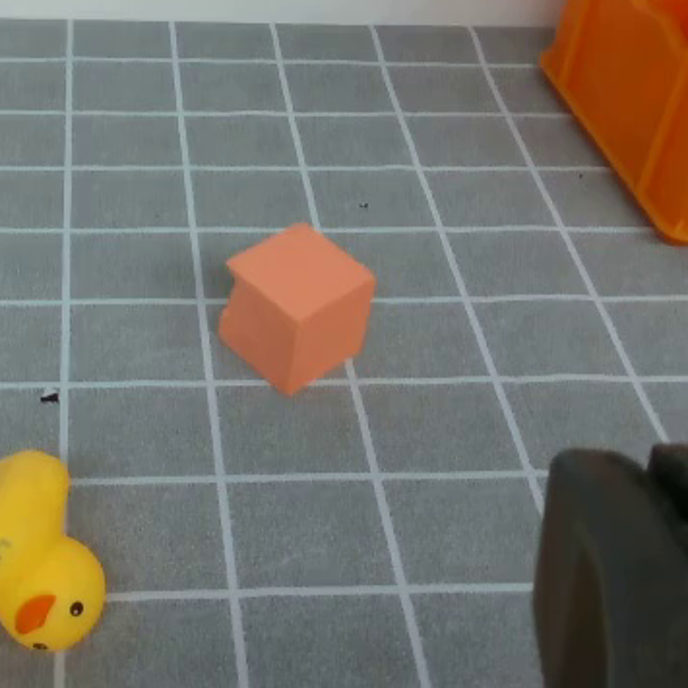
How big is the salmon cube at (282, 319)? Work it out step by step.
Physical size ≈ 5.0 cm
Opposite edges: (248, 364), (338, 247)
Apparent size = √((338 − 248)² + (364 − 247)²) = 148 px
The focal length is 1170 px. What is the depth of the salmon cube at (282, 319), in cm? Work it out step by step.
Depth = focal length × physical size ÷ apparent size = 1170 × 5.0 ÷ 148 = 39.5 cm
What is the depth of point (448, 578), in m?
0.358
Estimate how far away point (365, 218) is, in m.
0.478
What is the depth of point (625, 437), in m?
0.405
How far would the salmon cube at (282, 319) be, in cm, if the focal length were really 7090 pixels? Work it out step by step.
Depth = focal length × physical size ÷ apparent size = 7090 × 5.0 ÷ 148 = 239.5 cm
